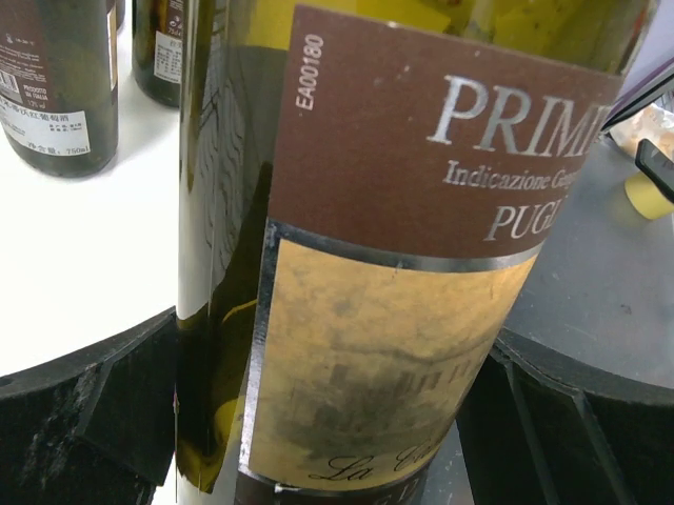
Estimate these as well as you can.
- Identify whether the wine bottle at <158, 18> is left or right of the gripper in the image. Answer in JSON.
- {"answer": "left"}
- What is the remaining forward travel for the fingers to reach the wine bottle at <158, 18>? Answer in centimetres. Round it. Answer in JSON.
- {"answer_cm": 26}
